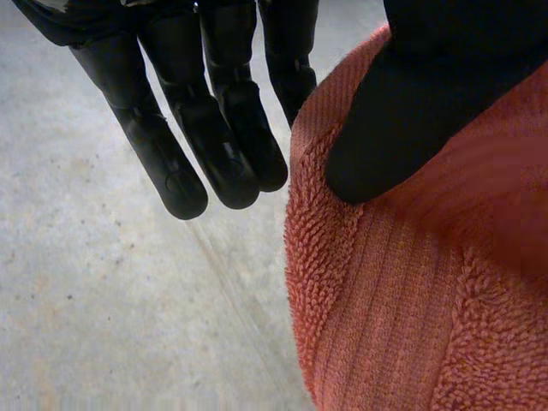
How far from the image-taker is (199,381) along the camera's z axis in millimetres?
600

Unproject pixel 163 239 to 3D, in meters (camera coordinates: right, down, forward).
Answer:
(-0.240, 0.067, 0.723)

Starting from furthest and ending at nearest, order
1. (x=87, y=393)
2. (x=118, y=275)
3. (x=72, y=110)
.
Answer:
(x=72, y=110), (x=118, y=275), (x=87, y=393)

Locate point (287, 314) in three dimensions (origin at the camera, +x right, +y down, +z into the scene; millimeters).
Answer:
(26, 221, 697)

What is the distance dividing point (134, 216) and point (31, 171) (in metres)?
0.255

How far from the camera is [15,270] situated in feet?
2.080

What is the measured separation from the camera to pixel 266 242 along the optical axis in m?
0.766

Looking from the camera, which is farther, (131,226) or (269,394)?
(131,226)

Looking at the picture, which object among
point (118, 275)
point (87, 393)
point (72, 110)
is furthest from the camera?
point (72, 110)

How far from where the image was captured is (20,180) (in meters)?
0.727

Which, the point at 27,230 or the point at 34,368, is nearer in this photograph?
the point at 34,368

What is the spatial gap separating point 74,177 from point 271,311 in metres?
0.530

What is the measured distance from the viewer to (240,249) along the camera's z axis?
2.447ft

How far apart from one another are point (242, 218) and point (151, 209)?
8.07 inches

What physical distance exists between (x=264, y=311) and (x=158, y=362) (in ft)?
0.710

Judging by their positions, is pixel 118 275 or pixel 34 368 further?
pixel 118 275

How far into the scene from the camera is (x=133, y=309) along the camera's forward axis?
0.640 meters

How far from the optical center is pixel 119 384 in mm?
575

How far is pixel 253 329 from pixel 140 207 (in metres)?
0.364

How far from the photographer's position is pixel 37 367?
1.851ft

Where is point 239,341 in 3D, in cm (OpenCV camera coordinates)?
(-6.9, 25.7, 64.8)

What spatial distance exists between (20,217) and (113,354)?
1.144 ft

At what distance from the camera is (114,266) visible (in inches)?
26.50
